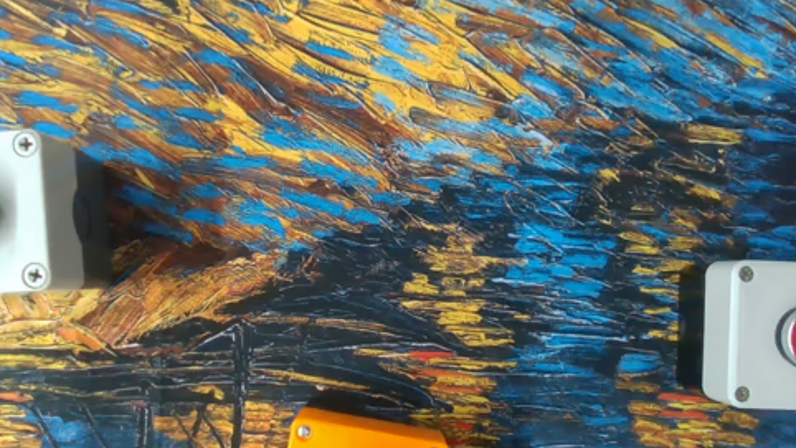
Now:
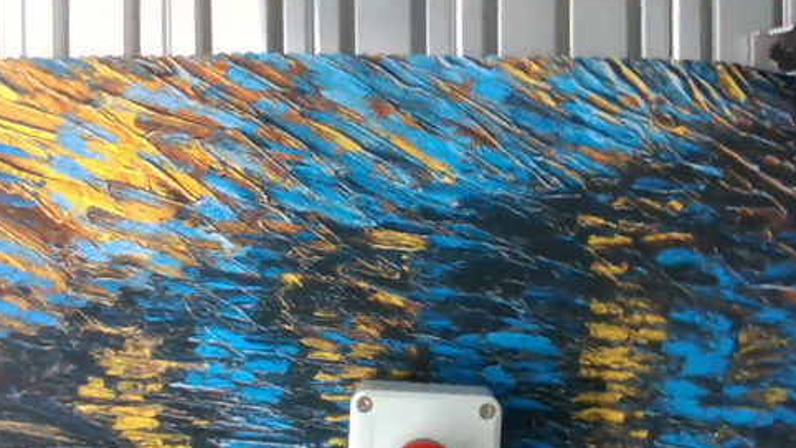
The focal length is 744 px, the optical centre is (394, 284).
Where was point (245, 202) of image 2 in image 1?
[563, 99]
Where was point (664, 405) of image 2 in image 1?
out of view
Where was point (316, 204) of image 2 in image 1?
[632, 100]
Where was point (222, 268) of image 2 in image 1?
[540, 165]
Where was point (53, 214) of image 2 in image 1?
[377, 114]
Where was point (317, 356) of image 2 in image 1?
[635, 250]
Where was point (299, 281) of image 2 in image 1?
[617, 177]
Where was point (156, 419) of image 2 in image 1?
[478, 313]
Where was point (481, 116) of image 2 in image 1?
[791, 13]
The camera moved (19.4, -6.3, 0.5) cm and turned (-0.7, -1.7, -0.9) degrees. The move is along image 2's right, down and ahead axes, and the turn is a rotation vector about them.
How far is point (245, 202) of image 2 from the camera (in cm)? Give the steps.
Same point in image 1: (563, 99)
Lens distortion: small
Corrected for the turn = (563, 99) rotated by (0.7, 1.7, 0.9) degrees = (590, 91)
Shift in x = 590 - 245 = 345 px
Pixels from centre = 590 - 394 = 196 px
Depth = (focal length * move right - pixels from centre * move ahead) / shift = (744 * 19.4 - 196 * 0.5) / 345 = (14433.6 - 98) / 345 = 14335.6 / 345 = 41.6 cm
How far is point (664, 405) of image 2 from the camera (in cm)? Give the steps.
Same point in image 1: out of view, so can't triangulate
Depth by eye ≈ 41.7 cm
